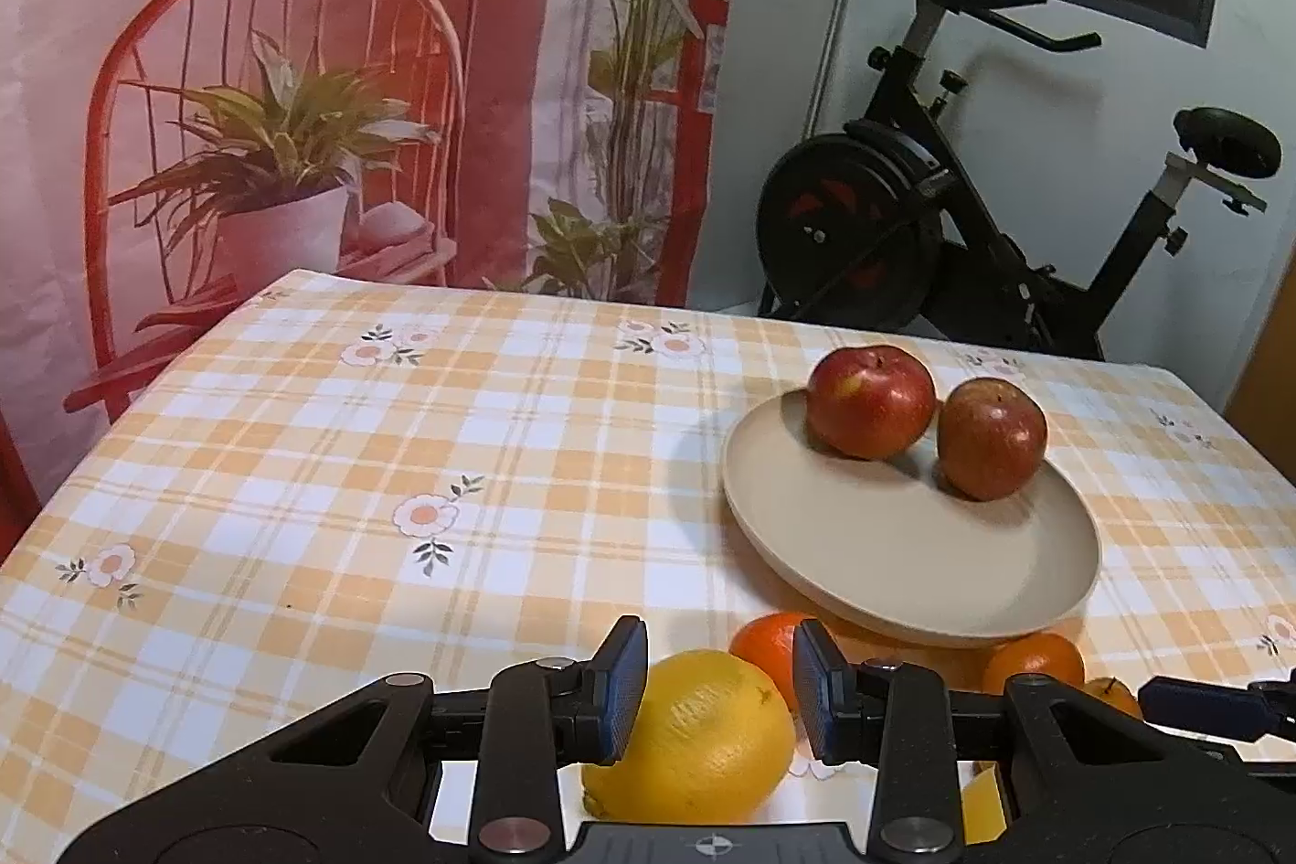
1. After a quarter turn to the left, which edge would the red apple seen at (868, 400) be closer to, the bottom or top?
top
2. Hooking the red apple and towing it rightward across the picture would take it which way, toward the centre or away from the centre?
away from the centre
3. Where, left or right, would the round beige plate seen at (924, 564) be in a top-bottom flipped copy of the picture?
right
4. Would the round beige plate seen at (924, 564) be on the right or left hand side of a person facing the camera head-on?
left
